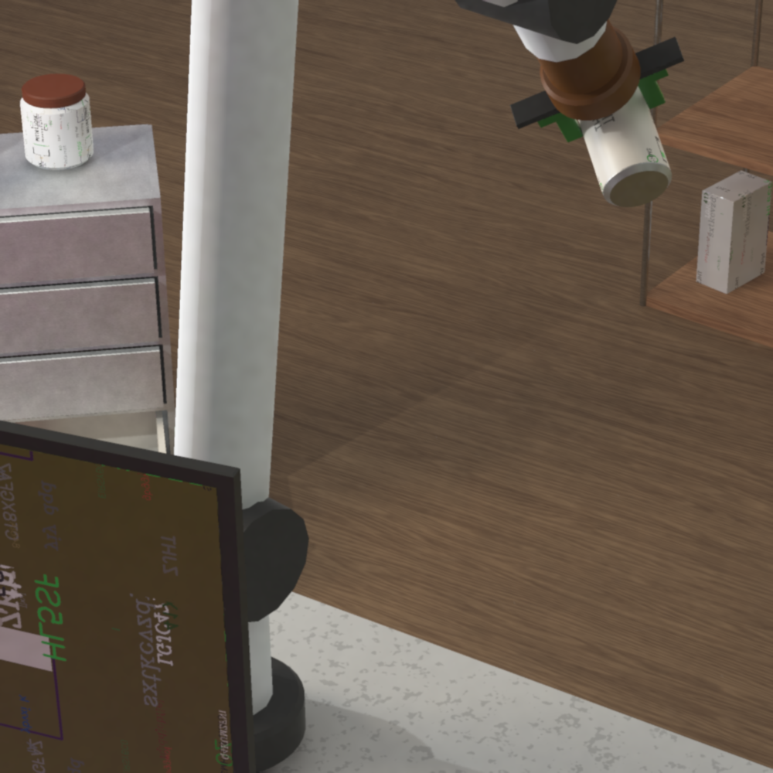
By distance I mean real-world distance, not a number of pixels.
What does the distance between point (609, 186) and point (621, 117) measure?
0.175 feet

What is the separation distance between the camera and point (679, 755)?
1.603m

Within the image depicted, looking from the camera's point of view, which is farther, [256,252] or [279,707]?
[279,707]

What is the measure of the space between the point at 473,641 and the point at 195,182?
1.514m

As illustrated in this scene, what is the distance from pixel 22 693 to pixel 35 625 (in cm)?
4.9

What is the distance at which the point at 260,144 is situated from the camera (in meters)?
1.394

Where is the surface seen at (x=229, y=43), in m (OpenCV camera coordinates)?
(-0.093, -0.205, 1.363)

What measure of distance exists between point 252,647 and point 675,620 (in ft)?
4.577

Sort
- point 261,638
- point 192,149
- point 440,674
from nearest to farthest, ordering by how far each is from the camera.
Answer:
point 192,149 → point 261,638 → point 440,674

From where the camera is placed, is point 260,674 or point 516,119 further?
point 516,119

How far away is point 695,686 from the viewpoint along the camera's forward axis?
9.066 feet

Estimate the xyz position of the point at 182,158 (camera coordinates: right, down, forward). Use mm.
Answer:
(-363, -405, 4058)

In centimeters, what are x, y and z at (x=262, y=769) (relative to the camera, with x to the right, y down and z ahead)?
(-8.6, 26.6, 158.7)

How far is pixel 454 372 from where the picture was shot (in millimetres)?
3409

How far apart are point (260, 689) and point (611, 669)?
4.149 feet

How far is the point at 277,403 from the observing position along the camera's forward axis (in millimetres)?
3338

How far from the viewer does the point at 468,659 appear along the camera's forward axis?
1.699 metres

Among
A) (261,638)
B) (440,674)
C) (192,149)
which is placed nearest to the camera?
(192,149)

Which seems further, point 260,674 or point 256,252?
point 260,674

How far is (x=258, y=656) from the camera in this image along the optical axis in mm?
1572

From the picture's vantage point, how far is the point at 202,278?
4.704 feet

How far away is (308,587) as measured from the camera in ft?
9.660

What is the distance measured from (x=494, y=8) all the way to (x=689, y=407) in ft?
6.001
